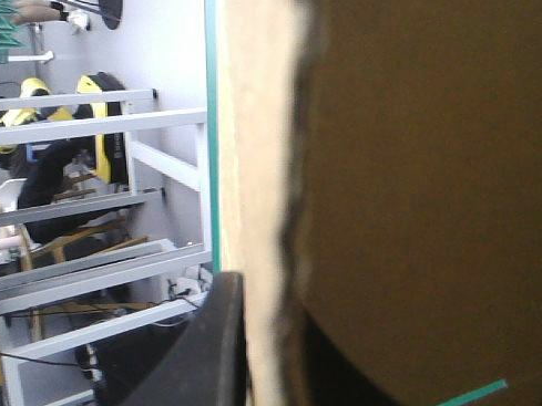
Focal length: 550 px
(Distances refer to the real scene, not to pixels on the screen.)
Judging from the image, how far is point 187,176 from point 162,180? roughly 61.3 cm
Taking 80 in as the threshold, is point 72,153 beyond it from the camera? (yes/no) yes
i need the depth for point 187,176 roughly 226.5 cm
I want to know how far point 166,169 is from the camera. roughly 243.6 cm
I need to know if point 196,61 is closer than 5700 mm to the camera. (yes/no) yes
